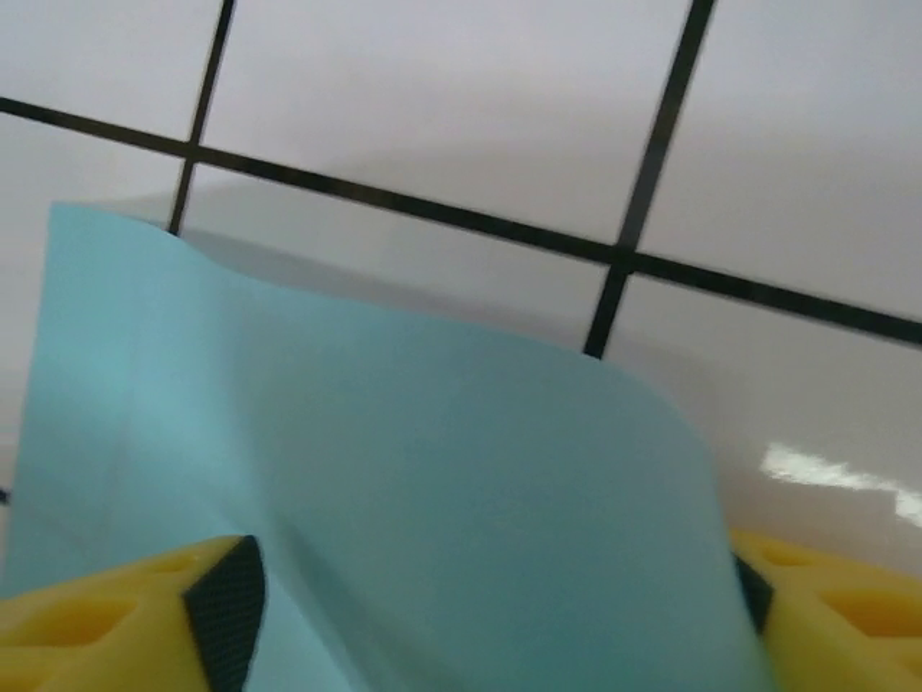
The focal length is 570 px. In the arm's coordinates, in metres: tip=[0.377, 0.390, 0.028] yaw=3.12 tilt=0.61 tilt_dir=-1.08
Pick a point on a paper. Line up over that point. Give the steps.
Paper: at (434, 476)
Where the gripper would land: (490, 546)
Offset right in the image ≈ -0.011 m
Offset up in the image ≈ 0.012 m
Image right, in the arm's axes = (cos(yaw), sin(yaw)) = (cos(3.12), sin(3.12)) = (-1.000, 0.022)
Image up, in the arm's axes = (-sin(yaw), cos(yaw)) = (-0.022, -1.000)
Move = offset right * image right + offset up * image up = -0.011 * (-1.000, 0.022) + 0.012 * (-0.022, -1.000) = (0.011, -0.012) m
Target = tip + move = (0.377, 0.390) + (0.011, -0.012) = (0.388, 0.378) m
Distance to move = sqrt(0.011^2 + (-0.012)^2) = 0.016 m
Lined up to begin with (within 0.02 m)? 0.016 < 0.02, so yes
